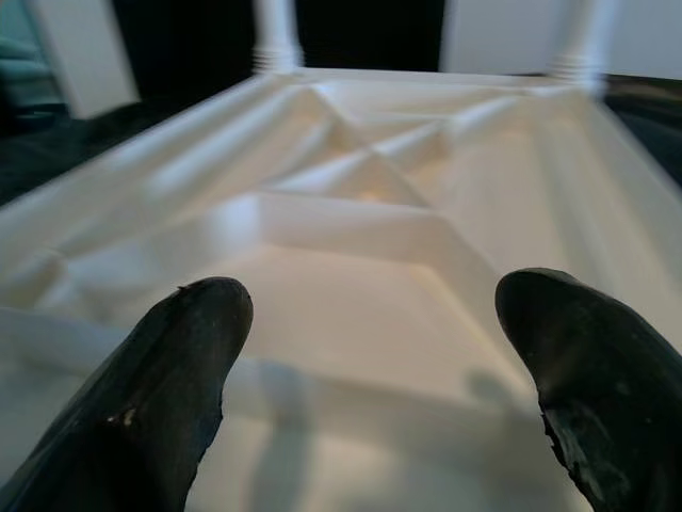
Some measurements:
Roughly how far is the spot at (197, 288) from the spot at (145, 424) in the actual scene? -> Around 3.1 centimeters
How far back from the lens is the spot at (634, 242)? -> Around 18.1 centimeters
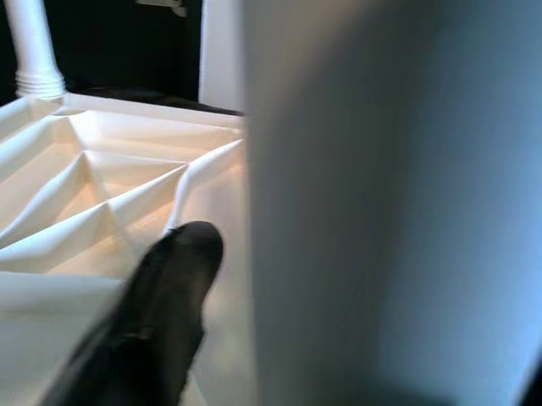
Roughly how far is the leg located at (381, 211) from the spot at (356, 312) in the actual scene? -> Around 1.6 centimeters
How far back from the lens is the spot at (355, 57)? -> Around 4.2 centimeters
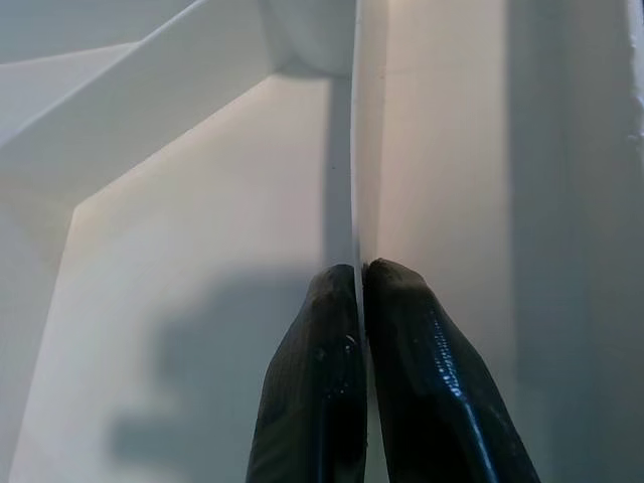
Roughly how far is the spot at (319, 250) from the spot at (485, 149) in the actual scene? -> Around 5.7 centimeters
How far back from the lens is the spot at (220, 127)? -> Around 15.2 centimeters
